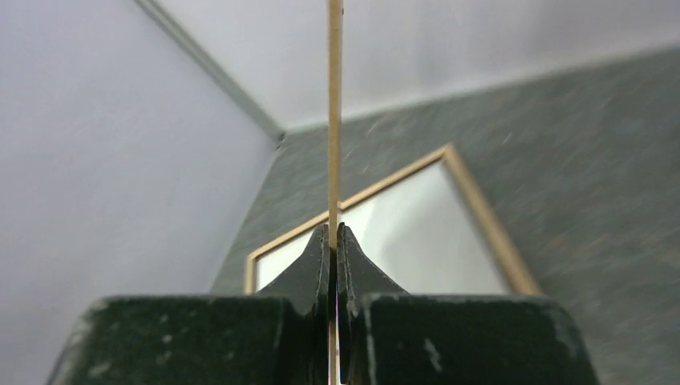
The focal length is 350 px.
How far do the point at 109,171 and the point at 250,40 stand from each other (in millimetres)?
389

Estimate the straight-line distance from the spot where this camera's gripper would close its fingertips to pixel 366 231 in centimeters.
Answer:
43.7

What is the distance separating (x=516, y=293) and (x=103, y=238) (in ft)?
2.29

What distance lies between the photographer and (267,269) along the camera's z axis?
26.10 inches

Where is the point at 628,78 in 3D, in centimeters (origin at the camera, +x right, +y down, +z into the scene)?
(39.5, -15.7, 46.8)

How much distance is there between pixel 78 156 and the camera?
2.065ft

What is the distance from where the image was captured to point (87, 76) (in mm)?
647

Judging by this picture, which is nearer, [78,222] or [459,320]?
[459,320]

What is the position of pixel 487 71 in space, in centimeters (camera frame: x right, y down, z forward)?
(26.7, -21.7, 61.4)

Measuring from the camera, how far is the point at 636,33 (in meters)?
0.49

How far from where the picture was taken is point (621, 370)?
31.3 cm

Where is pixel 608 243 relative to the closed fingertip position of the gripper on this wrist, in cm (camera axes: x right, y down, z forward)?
(29.5, 3.7, 22.4)

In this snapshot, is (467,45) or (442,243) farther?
(467,45)

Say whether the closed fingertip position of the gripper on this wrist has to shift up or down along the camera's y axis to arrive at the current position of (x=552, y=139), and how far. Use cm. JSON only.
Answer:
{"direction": "up", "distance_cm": 9.3}

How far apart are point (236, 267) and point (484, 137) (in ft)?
1.79

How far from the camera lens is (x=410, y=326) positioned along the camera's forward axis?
32mm

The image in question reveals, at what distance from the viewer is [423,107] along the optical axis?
0.68 meters

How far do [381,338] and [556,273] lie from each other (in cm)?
43.4

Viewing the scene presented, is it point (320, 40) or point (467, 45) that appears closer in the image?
point (467, 45)

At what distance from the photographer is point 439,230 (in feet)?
1.65

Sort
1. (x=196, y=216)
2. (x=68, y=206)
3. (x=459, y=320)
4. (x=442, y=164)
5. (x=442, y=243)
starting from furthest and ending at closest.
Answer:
(x=196, y=216) > (x=68, y=206) > (x=442, y=164) > (x=442, y=243) > (x=459, y=320)

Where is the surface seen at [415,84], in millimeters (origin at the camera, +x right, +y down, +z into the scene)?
(155, -218, 691)

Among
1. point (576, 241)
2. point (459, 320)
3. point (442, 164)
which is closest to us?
point (459, 320)

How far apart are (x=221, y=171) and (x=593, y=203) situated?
738mm

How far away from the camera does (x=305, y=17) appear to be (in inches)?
25.55

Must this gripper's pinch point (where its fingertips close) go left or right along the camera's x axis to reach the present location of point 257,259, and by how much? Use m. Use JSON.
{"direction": "left", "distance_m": 0.159}

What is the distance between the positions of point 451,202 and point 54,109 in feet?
2.28
